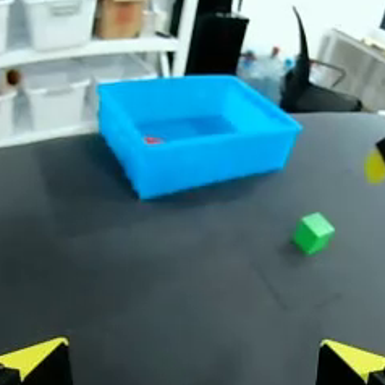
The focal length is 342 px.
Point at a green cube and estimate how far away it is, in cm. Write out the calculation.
Position in the image: (312, 233)
Edges: (296, 249), (327, 218)
Size in the image = sqrt((327 - 296)**2 + (249 - 218)**2) = 44 px
True size ~ 4.9 cm
Depth = focal length * true size / size in the image = 342 * 4.9 / 44 = 38.1 cm
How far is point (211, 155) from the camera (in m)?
0.382
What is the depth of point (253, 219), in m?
0.387
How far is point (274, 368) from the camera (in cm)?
26.0
